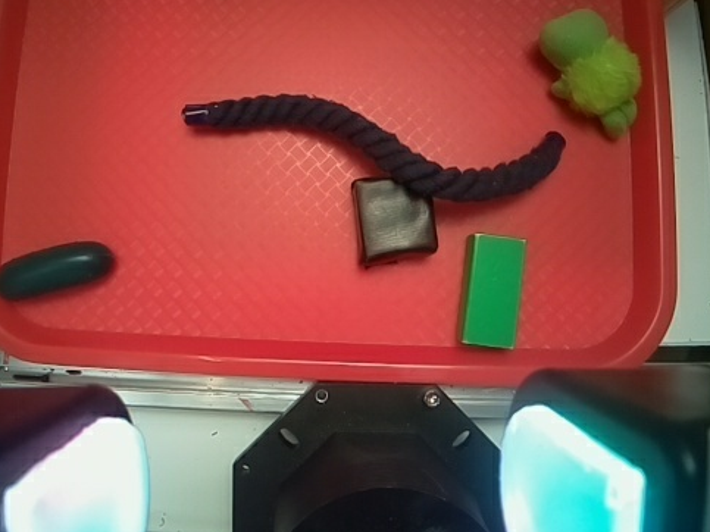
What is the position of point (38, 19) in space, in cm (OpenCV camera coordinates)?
(-20.4, -16.0, 27.9)

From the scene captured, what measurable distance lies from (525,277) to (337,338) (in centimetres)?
11.8

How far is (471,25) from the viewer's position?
30.3 centimetres

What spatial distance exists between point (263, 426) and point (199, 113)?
0.626ft

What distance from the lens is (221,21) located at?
0.947ft

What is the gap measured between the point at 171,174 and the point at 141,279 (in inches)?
2.62

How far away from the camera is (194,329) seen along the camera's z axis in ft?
0.924

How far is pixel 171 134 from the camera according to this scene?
0.284m

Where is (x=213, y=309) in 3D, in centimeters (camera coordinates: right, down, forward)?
(-8.3, 2.6, 28.3)

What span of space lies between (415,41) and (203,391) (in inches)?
9.91

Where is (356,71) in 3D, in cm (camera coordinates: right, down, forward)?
(0.2, -12.0, 29.5)

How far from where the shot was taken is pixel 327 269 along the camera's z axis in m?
0.290

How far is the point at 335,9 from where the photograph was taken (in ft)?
0.969

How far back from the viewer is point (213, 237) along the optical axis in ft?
0.932

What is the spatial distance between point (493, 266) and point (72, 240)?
25.0 cm

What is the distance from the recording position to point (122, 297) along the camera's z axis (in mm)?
278

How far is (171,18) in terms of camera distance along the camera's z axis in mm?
286

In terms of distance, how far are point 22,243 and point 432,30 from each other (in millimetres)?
288
